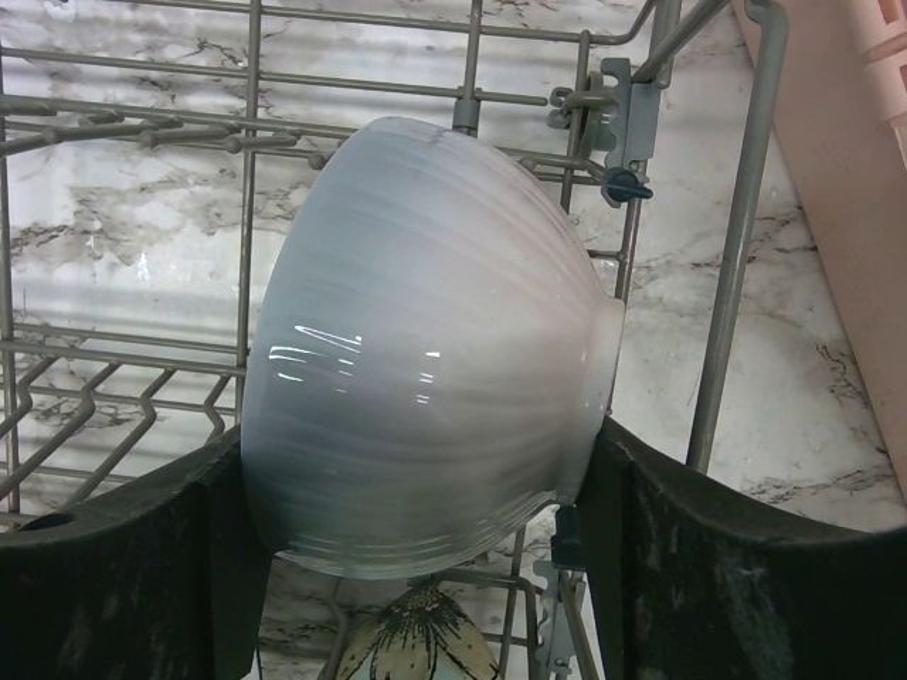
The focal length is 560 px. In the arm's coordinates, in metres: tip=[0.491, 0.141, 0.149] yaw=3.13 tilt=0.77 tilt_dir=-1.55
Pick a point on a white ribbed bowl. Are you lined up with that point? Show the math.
White ribbed bowl: pixel (425, 383)
Going straight down, the gripper lands at: (436, 416)
Gap right in the image ≈ 0.003 m
Gap up in the image ≈ 0.018 m
Image right, in the arm's axes = (cos(yaw), sin(yaw)) = (cos(3.13), sin(3.13)) = (-1.000, 0.012)
Image up, in the arm's axes = (-sin(yaw), cos(yaw)) = (-0.012, -1.000)
Move = gap right * image right + gap up * image up = 0.003 * (-1.000, 0.012) + 0.018 * (-0.012, -1.000) = (-0.003, -0.018) m
Target = tip + move = (0.491, 0.141) + (-0.003, -0.018) = (0.488, 0.123) m
Length of the move = sqrt((-0.003)^2 + (-0.018)^2) = 0.018 m
Lined up (within 0.02 m)? 0.018 < 0.02, so yes
